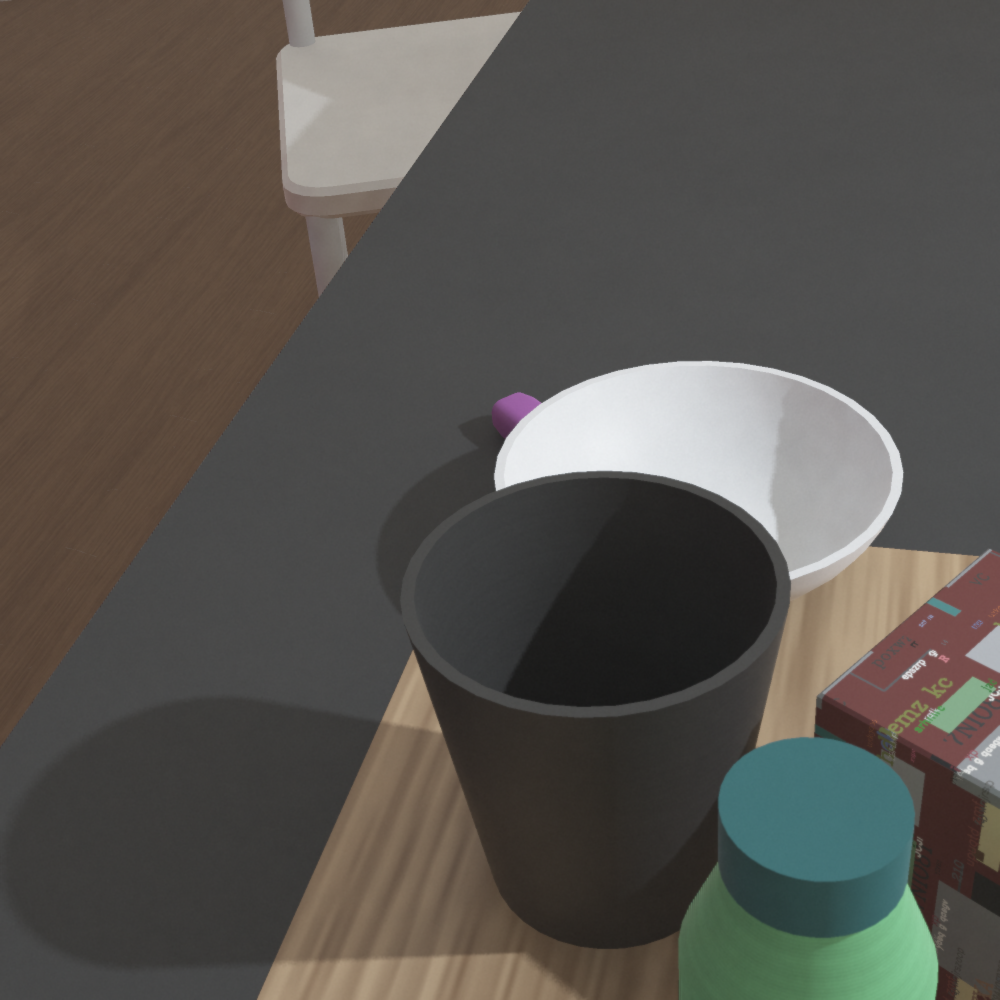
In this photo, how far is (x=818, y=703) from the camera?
318mm

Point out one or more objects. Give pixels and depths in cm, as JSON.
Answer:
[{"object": "cup", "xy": [595, 633], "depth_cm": 38.1}]

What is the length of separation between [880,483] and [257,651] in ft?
0.640

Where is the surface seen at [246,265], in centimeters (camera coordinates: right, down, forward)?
(-37.8, -34.9, 223.6)

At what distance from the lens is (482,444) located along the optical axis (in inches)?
21.16

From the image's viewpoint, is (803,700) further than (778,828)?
Yes

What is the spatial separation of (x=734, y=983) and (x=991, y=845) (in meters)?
0.084

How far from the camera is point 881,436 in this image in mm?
462

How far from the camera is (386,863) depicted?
1.257 ft

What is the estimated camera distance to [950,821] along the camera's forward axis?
0.304 metres

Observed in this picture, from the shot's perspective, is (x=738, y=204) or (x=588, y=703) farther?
(x=738, y=204)

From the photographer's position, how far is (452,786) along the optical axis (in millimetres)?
403

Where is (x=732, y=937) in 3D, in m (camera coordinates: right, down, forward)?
(0.037, 0.070, 0.240)

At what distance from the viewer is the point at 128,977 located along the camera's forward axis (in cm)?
36.1

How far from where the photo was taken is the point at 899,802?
23.3cm

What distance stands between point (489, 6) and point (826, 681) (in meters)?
2.927

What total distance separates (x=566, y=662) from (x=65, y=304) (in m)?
1.935

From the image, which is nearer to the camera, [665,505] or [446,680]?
[446,680]
